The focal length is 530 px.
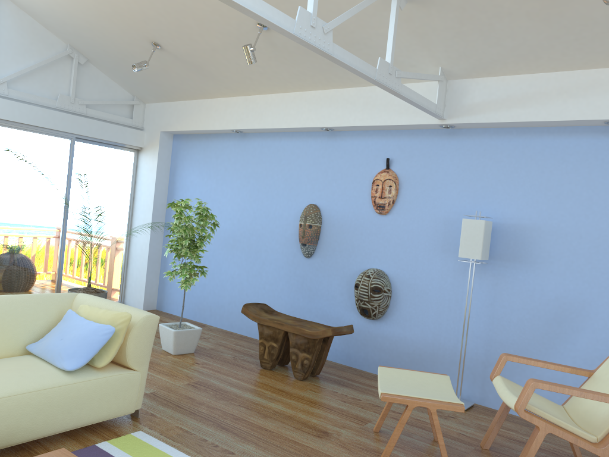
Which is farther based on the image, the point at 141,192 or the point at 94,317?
the point at 141,192

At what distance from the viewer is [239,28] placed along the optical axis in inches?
177

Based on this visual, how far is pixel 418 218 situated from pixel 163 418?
8.53 feet

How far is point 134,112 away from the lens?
6.50 metres

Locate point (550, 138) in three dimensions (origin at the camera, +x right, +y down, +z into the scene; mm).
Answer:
(1847, -677, 3961)

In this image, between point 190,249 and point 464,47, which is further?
point 190,249

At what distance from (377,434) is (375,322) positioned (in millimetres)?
1483

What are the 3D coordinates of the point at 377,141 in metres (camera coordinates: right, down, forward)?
(0.67, -0.80, 4.84)

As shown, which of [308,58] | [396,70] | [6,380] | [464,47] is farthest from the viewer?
[308,58]

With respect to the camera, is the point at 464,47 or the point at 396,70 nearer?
the point at 396,70

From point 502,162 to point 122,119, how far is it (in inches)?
175

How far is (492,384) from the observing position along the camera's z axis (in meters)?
4.13

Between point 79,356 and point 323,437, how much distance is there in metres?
1.51

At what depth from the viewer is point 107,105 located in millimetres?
6261

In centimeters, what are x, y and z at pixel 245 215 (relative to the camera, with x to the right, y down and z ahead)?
(-64, -14, 577)

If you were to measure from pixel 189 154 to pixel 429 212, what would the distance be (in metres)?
3.18

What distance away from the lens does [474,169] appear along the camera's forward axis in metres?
4.29

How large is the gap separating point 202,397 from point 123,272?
3408 mm

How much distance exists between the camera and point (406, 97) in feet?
12.0

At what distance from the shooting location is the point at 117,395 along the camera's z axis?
3009 millimetres

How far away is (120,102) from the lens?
633cm

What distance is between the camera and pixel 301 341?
4339 millimetres

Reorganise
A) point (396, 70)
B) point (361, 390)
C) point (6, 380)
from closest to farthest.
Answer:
point (6, 380), point (396, 70), point (361, 390)
